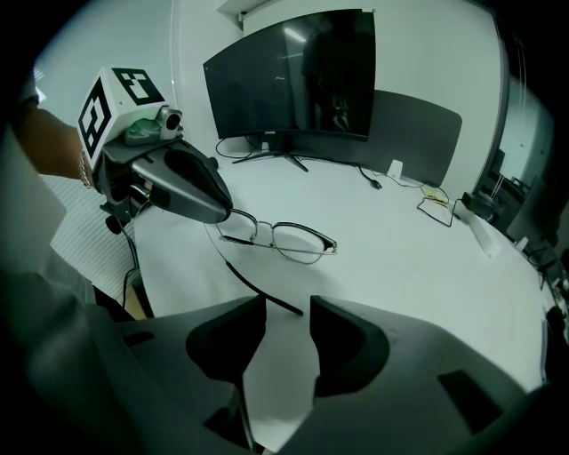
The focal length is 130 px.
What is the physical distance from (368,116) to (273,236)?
38.2cm

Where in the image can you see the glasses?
[292,239]

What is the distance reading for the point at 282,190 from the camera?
0.305m

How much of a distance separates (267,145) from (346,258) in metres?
0.606

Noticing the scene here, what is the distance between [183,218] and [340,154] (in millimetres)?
521

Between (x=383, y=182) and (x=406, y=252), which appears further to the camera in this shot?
(x=383, y=182)

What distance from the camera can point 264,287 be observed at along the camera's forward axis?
13.7cm

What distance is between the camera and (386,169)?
372mm

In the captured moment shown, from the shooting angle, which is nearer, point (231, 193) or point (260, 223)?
point (260, 223)

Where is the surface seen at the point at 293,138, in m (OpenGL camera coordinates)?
(0.030, 0.371, -0.490)

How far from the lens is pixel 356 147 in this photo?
39.0 centimetres

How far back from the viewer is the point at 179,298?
0.408ft

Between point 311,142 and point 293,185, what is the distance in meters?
0.280

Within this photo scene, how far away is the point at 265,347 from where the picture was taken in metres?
0.091

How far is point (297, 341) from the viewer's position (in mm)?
95

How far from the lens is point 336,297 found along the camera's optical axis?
123 mm

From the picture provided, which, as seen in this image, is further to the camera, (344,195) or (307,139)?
(307,139)

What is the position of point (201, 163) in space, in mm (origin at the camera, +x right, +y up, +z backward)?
(-105, 80, -140)
